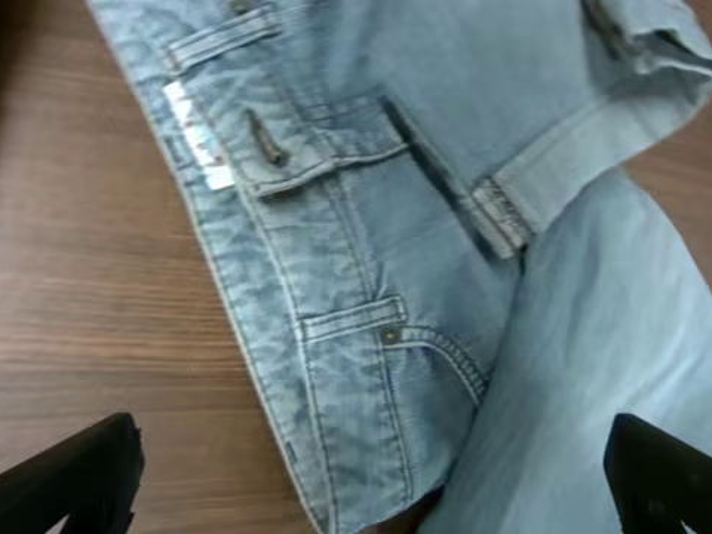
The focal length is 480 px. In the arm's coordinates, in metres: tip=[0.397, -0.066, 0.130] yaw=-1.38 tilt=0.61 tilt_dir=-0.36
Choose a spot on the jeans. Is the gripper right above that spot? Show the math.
Jeans: pixel (392, 132)
Where the gripper would land: (275, 357)
Error right in the picture ≈ 0.058 m
Error up in the picture ≈ 0.113 m
Picture right, in the arm's axes = (cos(yaw), sin(yaw)) = (cos(-1.38), sin(-1.38)) = (0.190, -0.982)
Picture up, in the arm's axes = (-sin(yaw), cos(yaw)) = (0.982, 0.190)
Move = error right × picture right + error up × picture up = 0.058 × (0.190, -0.982) + 0.113 × (0.982, 0.190) = (0.122, -0.035) m
New position = tip + move = (0.397, -0.066) + (0.122, -0.035) = (0.519, -0.101) m
Length of the move = √(0.122² + (-0.035)²) = 0.127 m
Lined up (within 0.02 m)? 0.127 ≥ 0.02, so no
